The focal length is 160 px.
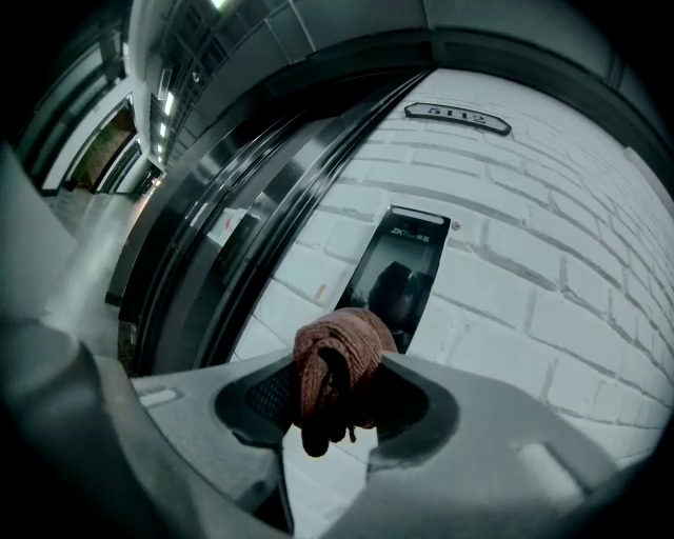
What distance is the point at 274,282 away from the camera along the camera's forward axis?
0.21 meters

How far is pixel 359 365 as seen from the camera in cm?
7.7

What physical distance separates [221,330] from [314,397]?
7.12 inches

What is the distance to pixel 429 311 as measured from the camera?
0.14 metres

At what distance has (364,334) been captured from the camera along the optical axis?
8.3 cm

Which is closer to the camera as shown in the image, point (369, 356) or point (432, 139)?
point (369, 356)

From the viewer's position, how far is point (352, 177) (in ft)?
0.81

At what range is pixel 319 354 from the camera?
0.08m

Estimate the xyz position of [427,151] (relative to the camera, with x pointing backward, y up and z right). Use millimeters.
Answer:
(-221, 209, 156)

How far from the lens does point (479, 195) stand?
162mm

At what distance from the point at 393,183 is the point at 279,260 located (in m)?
0.20

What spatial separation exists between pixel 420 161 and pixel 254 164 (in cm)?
107.2

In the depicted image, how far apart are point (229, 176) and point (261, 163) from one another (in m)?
0.23

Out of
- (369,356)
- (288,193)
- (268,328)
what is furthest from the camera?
(288,193)

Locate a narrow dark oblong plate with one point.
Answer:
[458,118]

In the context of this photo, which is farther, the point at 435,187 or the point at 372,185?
the point at 372,185

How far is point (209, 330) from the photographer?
174 mm

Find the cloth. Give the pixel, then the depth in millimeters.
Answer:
[336,358], 75 millimeters

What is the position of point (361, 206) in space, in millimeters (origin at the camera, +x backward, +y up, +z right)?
(-215, 88, 33)
